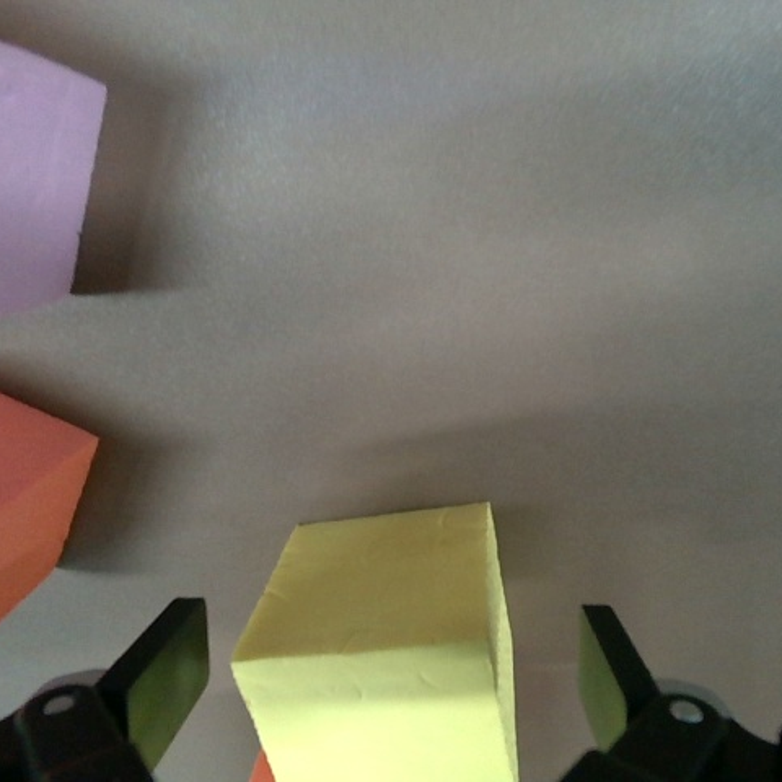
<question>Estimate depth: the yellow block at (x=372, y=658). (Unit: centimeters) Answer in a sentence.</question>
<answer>I'd estimate 14.5 cm.</answer>
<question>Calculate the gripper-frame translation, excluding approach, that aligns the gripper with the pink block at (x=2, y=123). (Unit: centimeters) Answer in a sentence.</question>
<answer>Translate 8.0 cm to the left and 12.2 cm up.</answer>
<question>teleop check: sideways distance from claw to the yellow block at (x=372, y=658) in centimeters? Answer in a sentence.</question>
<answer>It comes to 0.4 cm to the left.</answer>
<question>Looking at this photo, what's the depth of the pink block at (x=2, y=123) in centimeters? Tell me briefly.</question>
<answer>Maybe 13.2 cm.</answer>
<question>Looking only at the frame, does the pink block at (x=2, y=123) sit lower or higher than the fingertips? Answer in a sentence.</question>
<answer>The pink block at (x=2, y=123) is higher in the frame.</answer>
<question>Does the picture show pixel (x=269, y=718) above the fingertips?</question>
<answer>No.</answer>
